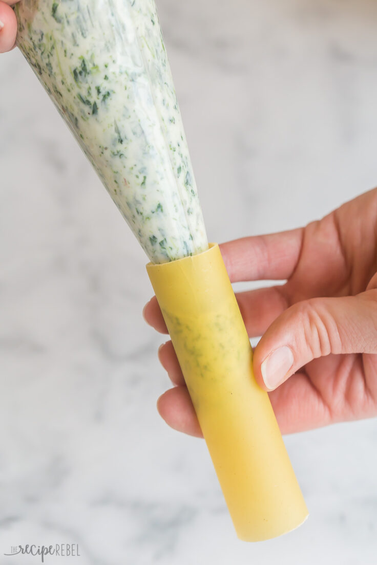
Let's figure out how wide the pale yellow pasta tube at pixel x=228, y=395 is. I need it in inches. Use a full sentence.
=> The real width of the pale yellow pasta tube at pixel x=228, y=395 is roughly 0.9 in.
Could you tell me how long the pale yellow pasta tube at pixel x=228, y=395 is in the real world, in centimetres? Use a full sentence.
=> End to end, the pale yellow pasta tube at pixel x=228, y=395 spans about 10.0 cm.
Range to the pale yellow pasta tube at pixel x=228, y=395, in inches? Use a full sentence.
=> The range from the camera to the pale yellow pasta tube at pixel x=228, y=395 is 10.6 in.
